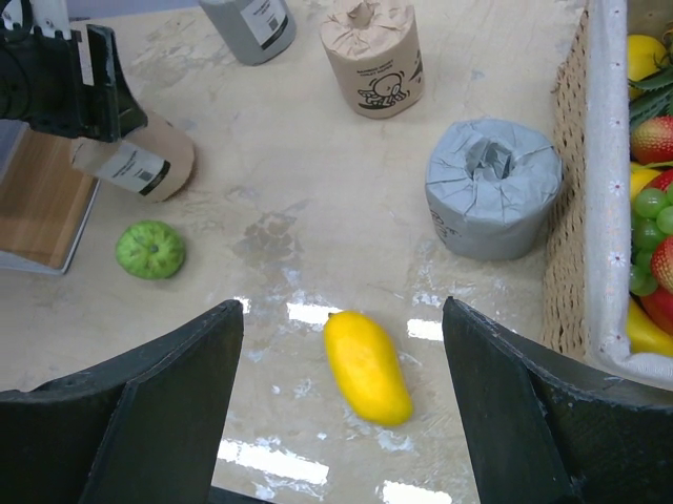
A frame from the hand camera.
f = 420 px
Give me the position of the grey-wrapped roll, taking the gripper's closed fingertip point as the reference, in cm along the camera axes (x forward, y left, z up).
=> [20.3, -13.0, 8.7]
